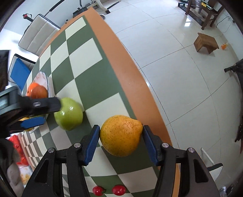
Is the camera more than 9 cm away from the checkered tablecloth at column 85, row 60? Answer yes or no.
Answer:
yes
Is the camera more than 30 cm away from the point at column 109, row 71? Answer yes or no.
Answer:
no
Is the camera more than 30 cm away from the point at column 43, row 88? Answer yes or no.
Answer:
no
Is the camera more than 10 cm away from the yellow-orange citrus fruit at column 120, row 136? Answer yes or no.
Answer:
no
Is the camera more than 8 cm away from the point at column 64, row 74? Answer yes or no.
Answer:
yes
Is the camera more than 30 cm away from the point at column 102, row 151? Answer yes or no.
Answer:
no
